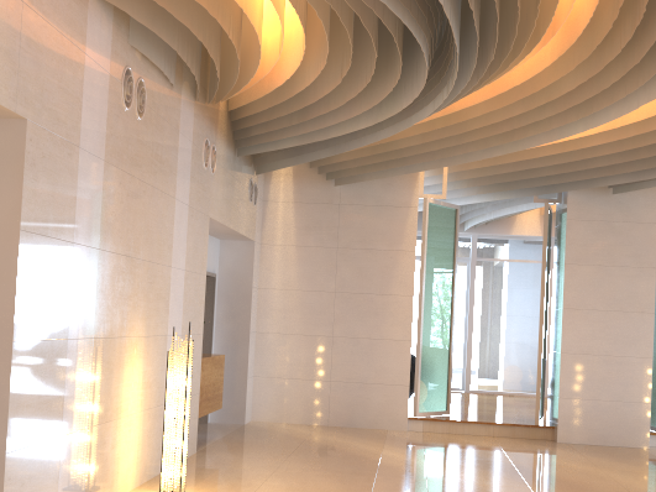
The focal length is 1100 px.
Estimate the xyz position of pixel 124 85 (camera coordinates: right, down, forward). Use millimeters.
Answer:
(-1573, -1232, 8422)

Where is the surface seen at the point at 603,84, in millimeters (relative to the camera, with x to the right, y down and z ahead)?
(2406, -1408, 9734)

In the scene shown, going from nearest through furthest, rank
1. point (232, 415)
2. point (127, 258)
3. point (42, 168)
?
1. point (42, 168)
2. point (127, 258)
3. point (232, 415)

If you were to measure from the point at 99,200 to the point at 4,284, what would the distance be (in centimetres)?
169

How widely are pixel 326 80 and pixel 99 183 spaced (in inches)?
143

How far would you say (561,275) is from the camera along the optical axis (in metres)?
15.8

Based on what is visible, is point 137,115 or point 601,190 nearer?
point 137,115

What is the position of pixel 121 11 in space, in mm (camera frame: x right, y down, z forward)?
(-1561, -1768, 8272)

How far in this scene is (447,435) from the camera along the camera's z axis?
1547cm

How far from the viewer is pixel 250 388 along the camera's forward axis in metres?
15.7

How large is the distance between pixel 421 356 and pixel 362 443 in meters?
2.49

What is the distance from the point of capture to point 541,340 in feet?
51.7

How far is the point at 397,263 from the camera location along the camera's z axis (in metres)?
16.0

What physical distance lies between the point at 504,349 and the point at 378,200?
8.10m

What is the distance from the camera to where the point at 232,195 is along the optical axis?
13567 millimetres

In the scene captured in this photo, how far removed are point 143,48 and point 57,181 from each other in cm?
222

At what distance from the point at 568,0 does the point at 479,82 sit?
1.65 m

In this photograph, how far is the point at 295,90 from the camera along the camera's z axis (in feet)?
37.2

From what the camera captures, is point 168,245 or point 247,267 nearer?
point 168,245

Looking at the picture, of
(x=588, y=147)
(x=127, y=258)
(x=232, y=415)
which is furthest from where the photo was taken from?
(x=232, y=415)

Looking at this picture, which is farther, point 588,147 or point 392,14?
point 588,147

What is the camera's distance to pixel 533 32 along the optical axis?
31.1 feet

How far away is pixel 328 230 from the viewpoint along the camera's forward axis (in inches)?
634
